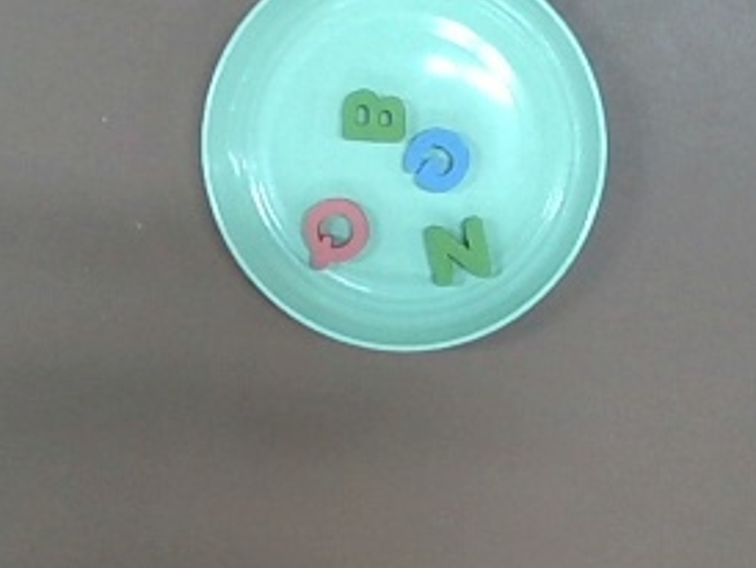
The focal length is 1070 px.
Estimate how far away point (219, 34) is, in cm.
53.6
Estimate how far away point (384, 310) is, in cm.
55.2
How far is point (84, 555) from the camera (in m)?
0.599
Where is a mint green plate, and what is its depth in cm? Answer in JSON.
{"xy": [437, 28], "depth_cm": 52.7}
